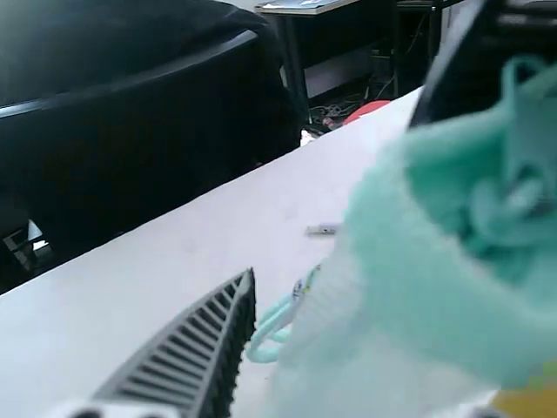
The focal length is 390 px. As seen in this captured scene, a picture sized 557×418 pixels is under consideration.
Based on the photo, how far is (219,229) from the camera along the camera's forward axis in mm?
478

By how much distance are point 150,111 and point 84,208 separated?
193 millimetres

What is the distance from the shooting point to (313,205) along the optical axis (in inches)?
18.98

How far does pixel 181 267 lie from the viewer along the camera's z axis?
1.414ft

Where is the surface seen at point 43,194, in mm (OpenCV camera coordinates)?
(-356, -22, 599)

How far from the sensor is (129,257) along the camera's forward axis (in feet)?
1.515

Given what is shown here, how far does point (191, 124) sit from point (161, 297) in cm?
34.2

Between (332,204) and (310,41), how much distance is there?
2.041m

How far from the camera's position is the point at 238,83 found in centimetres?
67.5

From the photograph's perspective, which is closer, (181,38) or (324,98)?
(181,38)

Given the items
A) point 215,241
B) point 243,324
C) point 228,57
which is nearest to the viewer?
point 243,324

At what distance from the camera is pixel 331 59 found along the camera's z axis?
2.464 m

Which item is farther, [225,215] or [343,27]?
[343,27]

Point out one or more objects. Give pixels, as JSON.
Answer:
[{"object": "pouch", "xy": [435, 252]}]

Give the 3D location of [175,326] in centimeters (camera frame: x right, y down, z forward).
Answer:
(-2.5, 2.9, 9.8)

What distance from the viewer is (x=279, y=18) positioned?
85.84 inches

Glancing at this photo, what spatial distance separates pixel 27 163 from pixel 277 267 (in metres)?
0.403

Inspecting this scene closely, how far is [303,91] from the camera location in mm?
2404
